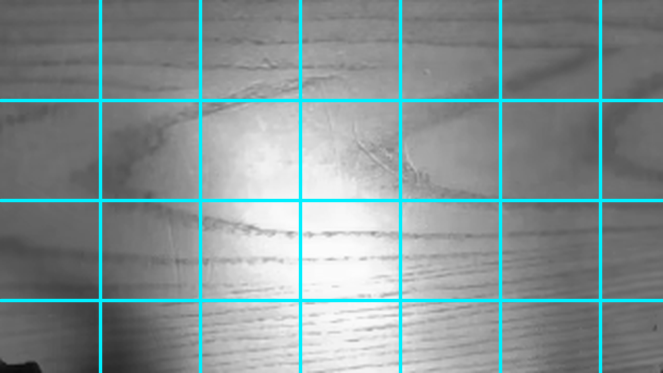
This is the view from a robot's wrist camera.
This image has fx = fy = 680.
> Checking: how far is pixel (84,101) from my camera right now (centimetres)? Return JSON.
{"value_cm": 25.7}
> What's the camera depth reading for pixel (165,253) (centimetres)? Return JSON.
{"value_cm": 29.3}
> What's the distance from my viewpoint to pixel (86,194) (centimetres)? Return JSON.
{"value_cm": 27.6}
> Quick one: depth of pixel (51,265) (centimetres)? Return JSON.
{"value_cm": 28.9}
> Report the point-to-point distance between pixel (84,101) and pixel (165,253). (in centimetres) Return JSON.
{"value_cm": 7.4}
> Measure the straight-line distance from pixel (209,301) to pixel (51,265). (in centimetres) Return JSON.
{"value_cm": 6.8}
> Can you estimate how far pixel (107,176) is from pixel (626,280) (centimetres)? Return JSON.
{"value_cm": 25.1}
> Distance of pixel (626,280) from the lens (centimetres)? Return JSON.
{"value_cm": 33.6}
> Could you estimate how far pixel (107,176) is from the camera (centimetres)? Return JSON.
{"value_cm": 27.3}
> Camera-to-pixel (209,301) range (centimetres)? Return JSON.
{"value_cm": 30.8}
